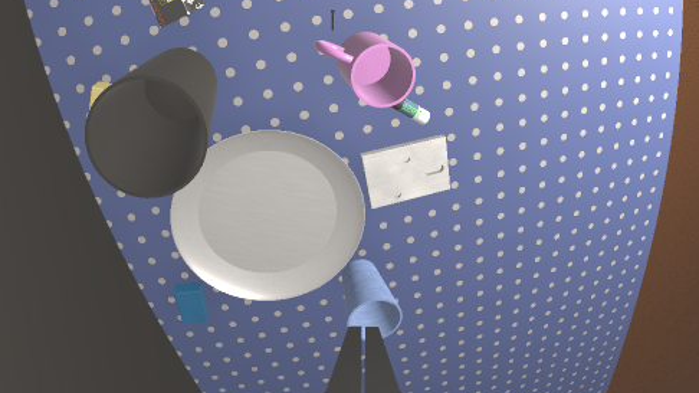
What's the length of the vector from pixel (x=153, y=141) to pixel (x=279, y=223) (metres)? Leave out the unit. 0.21
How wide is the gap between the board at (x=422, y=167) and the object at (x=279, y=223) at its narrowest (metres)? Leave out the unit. 0.02
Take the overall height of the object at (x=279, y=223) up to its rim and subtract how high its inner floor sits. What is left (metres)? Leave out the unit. 0.02
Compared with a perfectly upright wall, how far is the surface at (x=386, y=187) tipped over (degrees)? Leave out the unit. 89
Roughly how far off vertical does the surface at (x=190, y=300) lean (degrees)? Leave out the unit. 89
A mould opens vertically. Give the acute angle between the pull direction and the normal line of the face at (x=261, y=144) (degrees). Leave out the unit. 25
